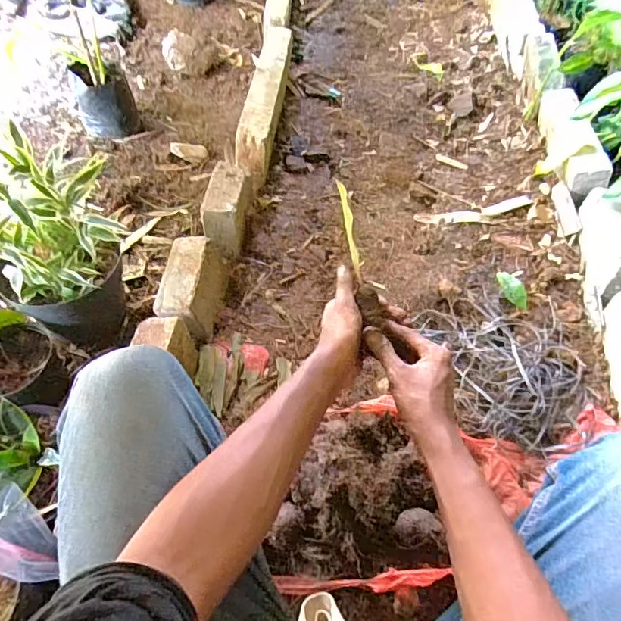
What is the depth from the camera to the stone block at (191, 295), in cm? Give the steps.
Edge pixels: (217, 248), (190, 333)
Real size parallel to the image plane ≈ 17.8 cm
Size in pixels = √((217 − 190)² + (333 − 248)²) = 89 px
Focal length ≈ 490 px
Depth = focal length × real size / size in pixels = 490 × 17.8 / 89 = 98.0 cm
